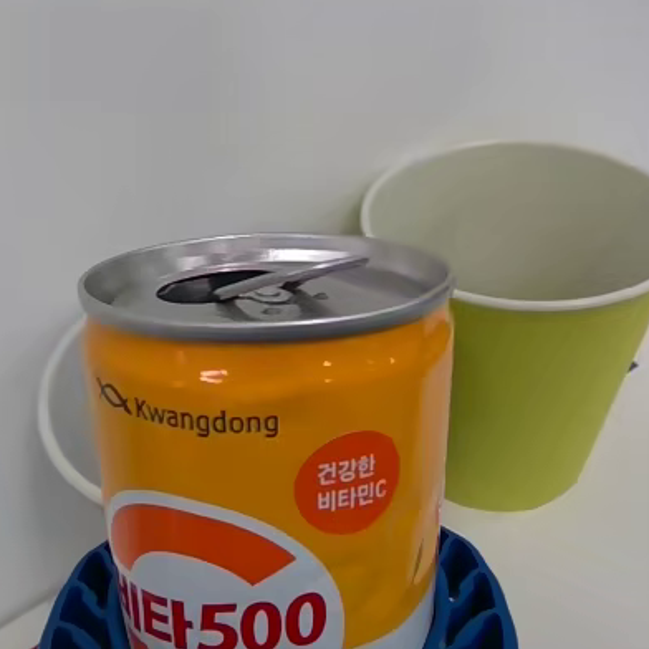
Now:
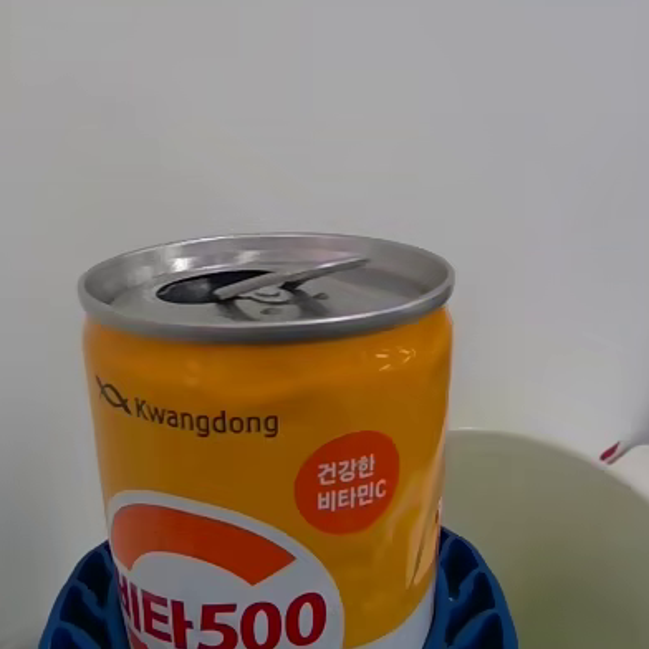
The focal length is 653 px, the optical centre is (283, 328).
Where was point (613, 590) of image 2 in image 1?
[617, 256]
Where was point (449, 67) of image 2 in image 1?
out of view
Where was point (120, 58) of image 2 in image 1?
out of view
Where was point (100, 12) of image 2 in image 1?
out of view
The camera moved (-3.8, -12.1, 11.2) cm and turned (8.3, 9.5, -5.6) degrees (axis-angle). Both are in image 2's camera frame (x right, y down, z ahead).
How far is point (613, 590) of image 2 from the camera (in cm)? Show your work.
Match in image 1: (617, 256)
Lens distortion: small
With the camera's turn undone = (617, 256) rotated by (-8.3, -9.5, 5.6) degrees = (490, 378)
Parallax in y = 378 - 590 = -212 px
Pixels from centre = 378 - 328 = 50 px
Depth = (focal length × move down - pixels from centre × move ahead) / parallax = (653 × (-12.1) - 50 × 11.2) / (-212) = (-7901.3 - 560) / (-212) = -8461.3 / (-212) = 39.9 cm
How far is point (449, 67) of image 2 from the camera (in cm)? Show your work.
Match in image 1: out of view, so can't triangulate
Estimated depth ≈ 30.5 cm
